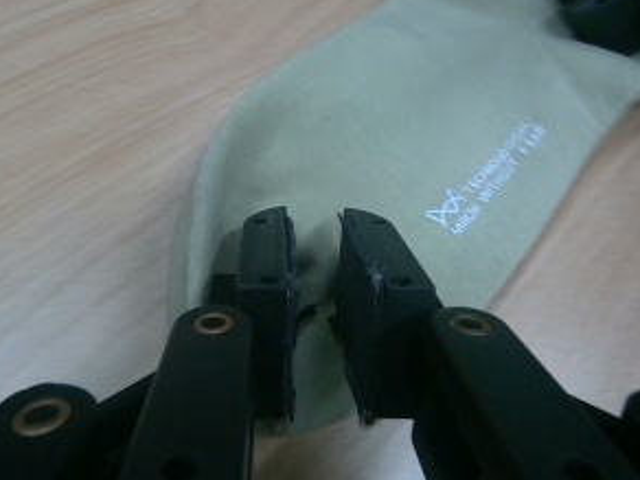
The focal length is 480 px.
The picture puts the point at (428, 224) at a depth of 11 centimetres.
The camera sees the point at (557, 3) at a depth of 16 centimetres.
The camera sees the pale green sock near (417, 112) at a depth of 13 centimetres.
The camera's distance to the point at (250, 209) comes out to 10 centimetres.
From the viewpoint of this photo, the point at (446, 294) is 10 centimetres away.
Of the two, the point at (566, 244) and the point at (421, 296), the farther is the point at (566, 244).
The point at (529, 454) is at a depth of 5 centimetres.
